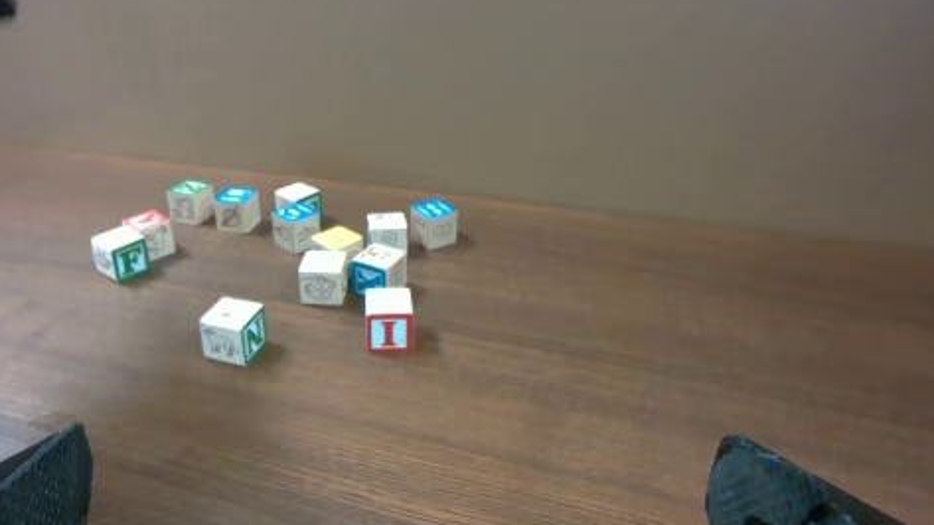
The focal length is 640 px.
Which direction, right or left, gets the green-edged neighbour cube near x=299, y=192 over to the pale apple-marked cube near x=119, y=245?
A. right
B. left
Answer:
B. left
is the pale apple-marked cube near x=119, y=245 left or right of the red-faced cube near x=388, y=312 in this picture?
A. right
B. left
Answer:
B. left
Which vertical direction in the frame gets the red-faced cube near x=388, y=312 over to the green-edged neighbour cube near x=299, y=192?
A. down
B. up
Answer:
B. up
